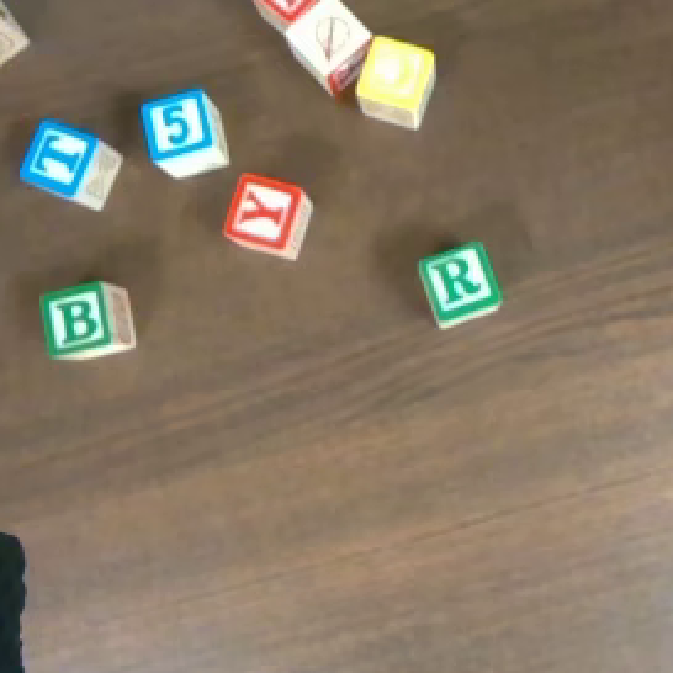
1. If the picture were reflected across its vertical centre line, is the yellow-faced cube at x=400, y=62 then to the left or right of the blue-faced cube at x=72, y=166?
Left.
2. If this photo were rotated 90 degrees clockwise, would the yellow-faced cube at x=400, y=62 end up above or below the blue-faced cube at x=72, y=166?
Below.
